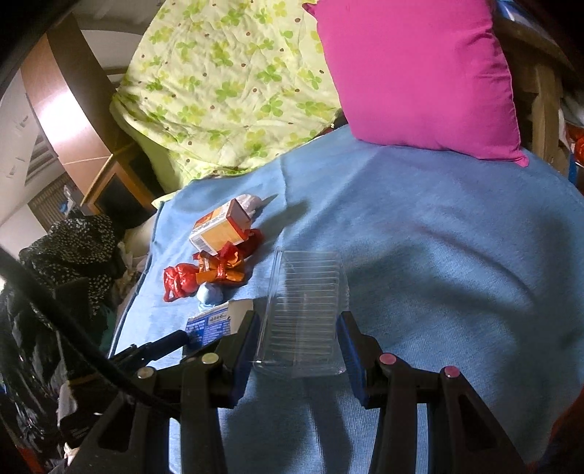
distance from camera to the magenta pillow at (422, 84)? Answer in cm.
20.1 centimetres
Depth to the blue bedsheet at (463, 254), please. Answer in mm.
163 millimetres
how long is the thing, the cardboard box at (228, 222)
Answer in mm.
90 millimetres
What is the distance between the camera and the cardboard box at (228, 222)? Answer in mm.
284 millimetres
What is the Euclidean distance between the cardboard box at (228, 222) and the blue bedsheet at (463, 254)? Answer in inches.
10.8 inches
